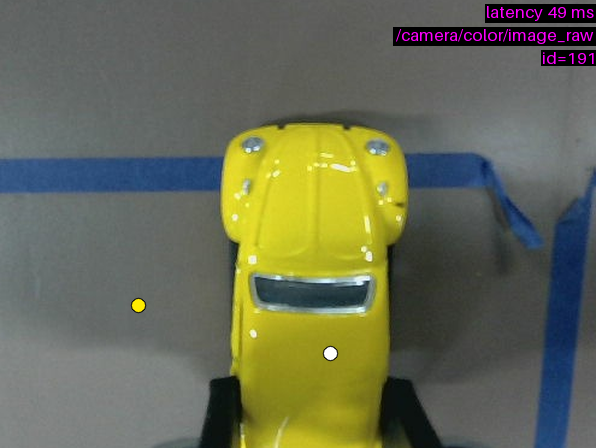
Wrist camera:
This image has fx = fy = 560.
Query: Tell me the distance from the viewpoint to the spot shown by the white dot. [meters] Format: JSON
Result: {"estimate_m": 0.137}
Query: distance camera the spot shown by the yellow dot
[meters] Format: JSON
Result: {"estimate_m": 0.170}
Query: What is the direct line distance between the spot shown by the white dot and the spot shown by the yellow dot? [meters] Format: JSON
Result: {"estimate_m": 0.066}
